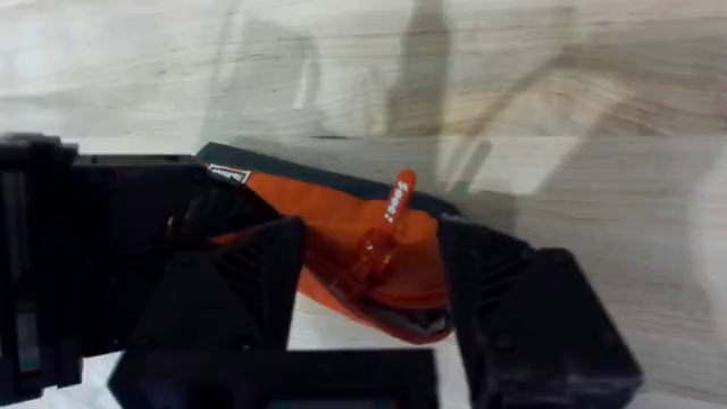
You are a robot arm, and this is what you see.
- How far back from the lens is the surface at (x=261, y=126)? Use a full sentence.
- In this image, the depth of the surface at (x=261, y=126) is roughly 31.7 cm.
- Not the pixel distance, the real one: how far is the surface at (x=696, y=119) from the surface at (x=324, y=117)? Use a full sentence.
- The actual distance between the surface at (x=696, y=119) and the surface at (x=324, y=117) is close to 21.1 cm.
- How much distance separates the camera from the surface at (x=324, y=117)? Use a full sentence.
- The distance from the camera to the surface at (x=324, y=117) is 29.1 cm.
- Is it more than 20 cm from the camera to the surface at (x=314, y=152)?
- yes
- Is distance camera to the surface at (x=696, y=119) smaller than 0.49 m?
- yes
